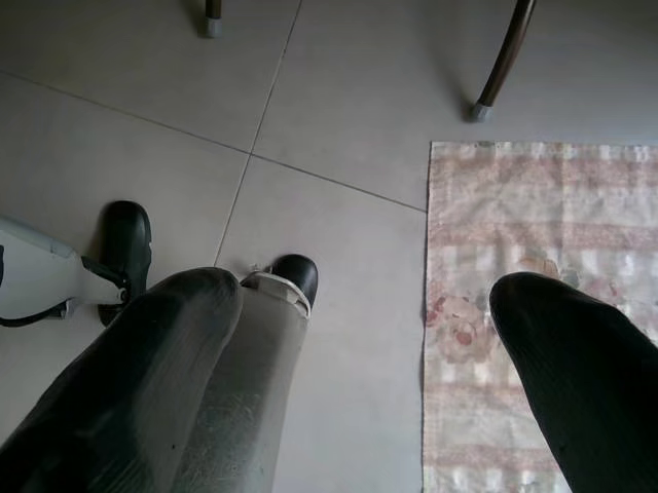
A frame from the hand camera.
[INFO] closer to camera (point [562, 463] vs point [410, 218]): point [562, 463]
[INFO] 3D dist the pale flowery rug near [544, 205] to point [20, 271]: 66.3 cm
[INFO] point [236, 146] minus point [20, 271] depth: 28.8 cm
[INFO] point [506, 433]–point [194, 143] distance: 66.0 cm
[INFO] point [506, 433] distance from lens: 63.6 cm
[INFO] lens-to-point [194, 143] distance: 65.0 cm
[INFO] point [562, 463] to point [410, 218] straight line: 57.4 cm
